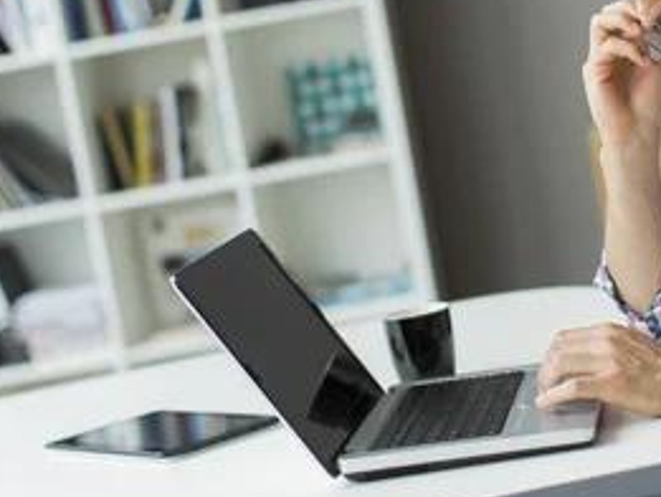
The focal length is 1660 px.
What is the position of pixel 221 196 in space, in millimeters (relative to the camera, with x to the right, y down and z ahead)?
(-258, -125, 4013)

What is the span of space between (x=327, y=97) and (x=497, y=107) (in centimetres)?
42

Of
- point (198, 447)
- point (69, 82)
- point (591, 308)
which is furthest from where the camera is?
point (69, 82)

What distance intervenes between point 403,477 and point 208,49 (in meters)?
2.56

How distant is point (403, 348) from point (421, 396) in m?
0.14

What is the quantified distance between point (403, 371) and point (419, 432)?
1.09 ft

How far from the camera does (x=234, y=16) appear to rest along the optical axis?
12.1 feet

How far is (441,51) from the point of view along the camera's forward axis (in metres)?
3.99

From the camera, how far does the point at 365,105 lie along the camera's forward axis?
387cm

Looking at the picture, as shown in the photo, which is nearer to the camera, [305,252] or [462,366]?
[462,366]

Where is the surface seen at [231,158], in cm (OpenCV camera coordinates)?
(-22, -20, 378)

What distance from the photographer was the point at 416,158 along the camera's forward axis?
13.0 ft

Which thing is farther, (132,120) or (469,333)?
(132,120)

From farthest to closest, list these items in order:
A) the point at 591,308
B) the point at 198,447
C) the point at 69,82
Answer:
the point at 69,82 > the point at 591,308 > the point at 198,447

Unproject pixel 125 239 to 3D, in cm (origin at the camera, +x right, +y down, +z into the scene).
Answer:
(-48, -2, 396)

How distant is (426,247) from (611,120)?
183 centimetres

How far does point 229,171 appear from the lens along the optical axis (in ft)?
12.7

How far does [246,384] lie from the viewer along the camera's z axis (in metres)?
2.04

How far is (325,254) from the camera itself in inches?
158

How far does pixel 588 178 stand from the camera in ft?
13.1

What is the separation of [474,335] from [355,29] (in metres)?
1.97

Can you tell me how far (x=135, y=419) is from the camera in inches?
75.2
